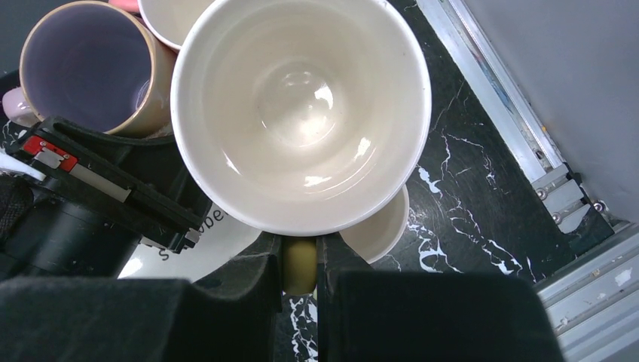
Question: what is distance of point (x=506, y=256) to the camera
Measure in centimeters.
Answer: 31.6 cm.

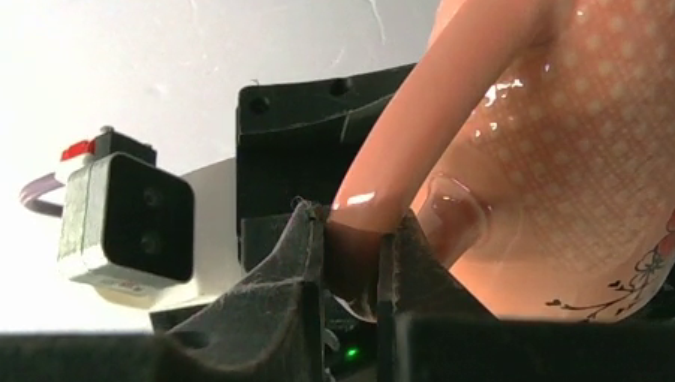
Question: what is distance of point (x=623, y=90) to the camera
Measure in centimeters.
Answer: 12.3 cm.

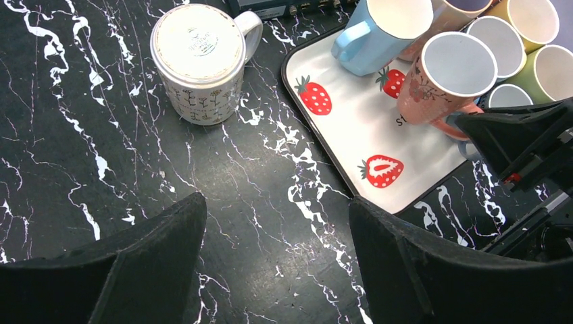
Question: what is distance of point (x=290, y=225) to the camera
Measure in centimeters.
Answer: 37.1 cm.

